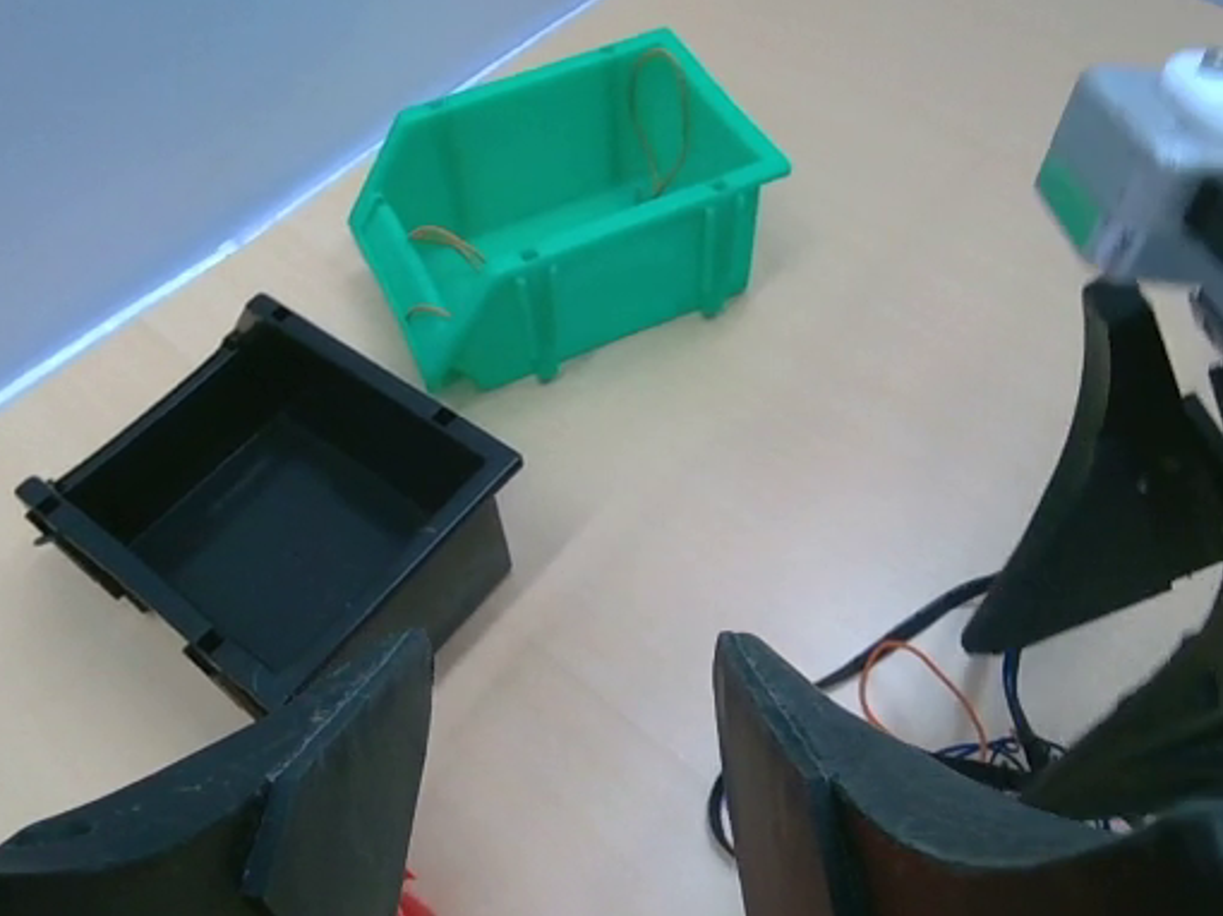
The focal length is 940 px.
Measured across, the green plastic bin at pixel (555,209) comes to 13.0 cm.
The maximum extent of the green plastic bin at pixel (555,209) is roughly 18.7 cm.
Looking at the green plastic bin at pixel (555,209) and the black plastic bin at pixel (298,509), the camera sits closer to the black plastic bin.
